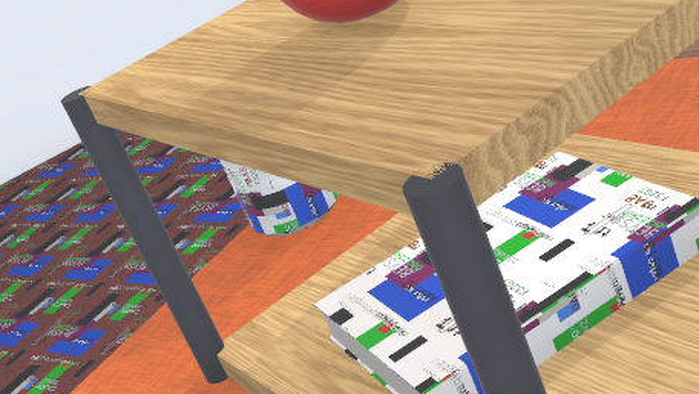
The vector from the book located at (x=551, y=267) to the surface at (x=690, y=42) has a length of 189 mm.
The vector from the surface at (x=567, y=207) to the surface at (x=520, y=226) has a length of 28 mm.
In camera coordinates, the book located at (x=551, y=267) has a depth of 540 mm.
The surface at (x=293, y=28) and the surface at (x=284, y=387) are 198 mm apart.
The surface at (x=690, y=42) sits 376 mm from the camera.
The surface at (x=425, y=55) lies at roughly 418 mm from the camera.
